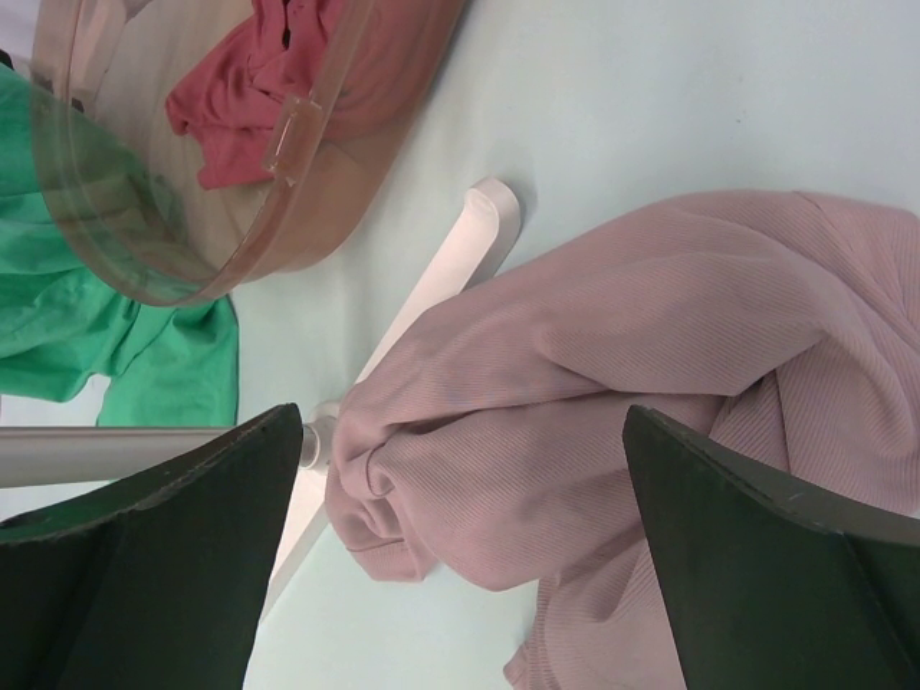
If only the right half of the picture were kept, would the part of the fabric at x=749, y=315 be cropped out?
no
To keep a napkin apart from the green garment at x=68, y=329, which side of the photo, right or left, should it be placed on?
right
